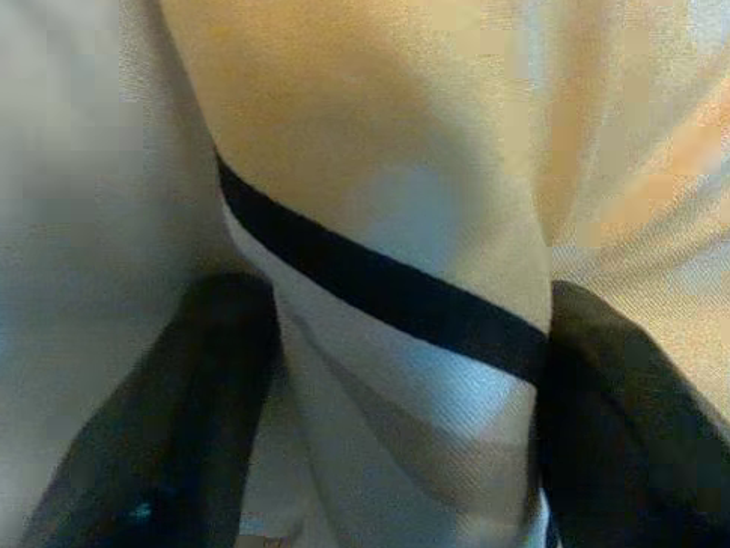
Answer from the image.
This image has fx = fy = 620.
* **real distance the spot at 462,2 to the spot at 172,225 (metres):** 0.047
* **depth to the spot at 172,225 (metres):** 0.083
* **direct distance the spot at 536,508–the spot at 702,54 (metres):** 0.069
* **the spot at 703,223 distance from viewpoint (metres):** 0.106
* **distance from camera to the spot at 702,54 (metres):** 0.091
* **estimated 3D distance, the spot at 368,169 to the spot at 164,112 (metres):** 0.032
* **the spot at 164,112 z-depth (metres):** 0.076
